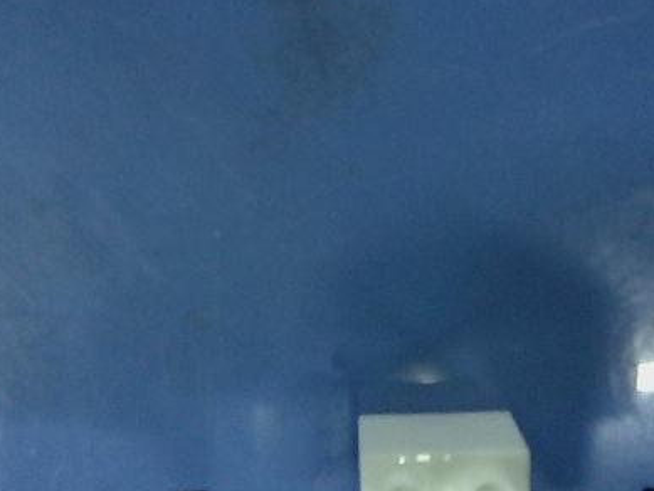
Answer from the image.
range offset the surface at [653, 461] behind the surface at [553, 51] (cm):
2
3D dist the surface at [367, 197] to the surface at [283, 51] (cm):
3
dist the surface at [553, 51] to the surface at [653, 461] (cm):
8
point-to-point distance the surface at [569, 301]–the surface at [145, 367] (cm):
8
